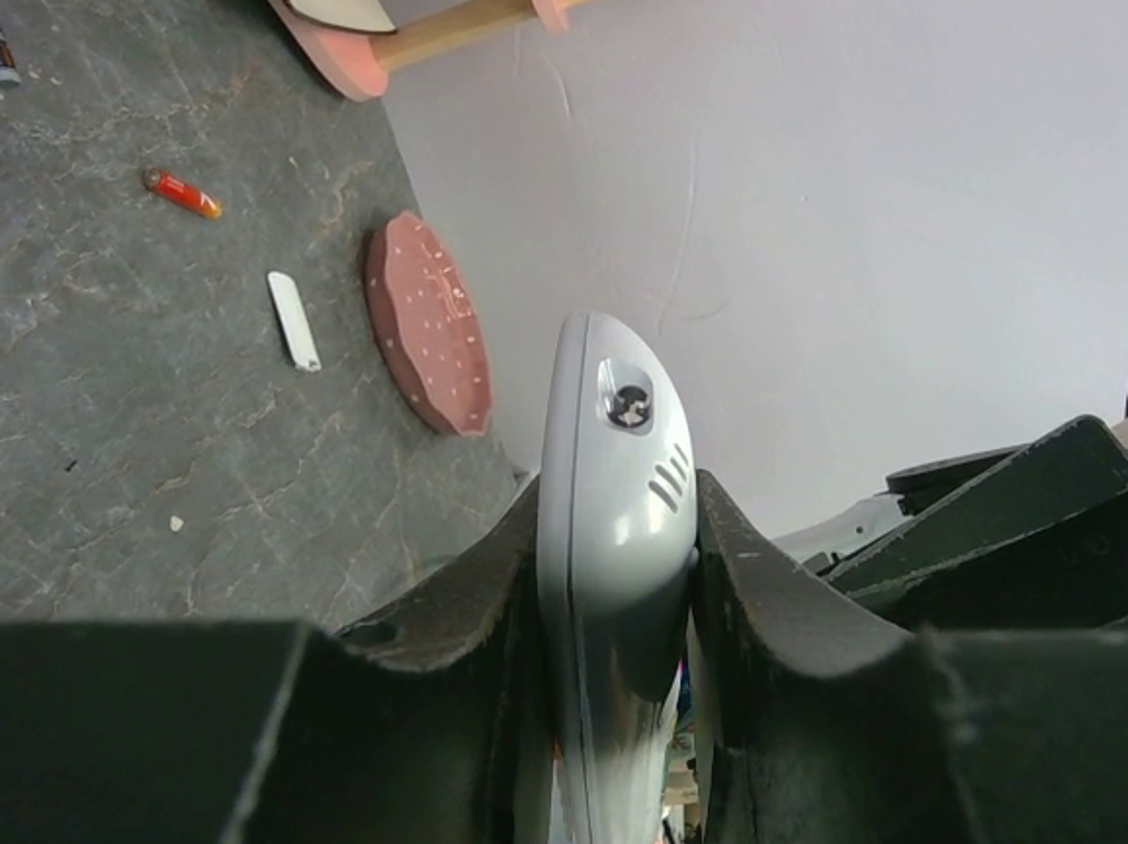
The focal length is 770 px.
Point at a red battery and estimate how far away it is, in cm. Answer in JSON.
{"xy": [159, 182], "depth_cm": 35.9}
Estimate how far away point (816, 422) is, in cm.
83.2
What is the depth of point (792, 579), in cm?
9.2
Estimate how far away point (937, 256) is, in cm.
77.9
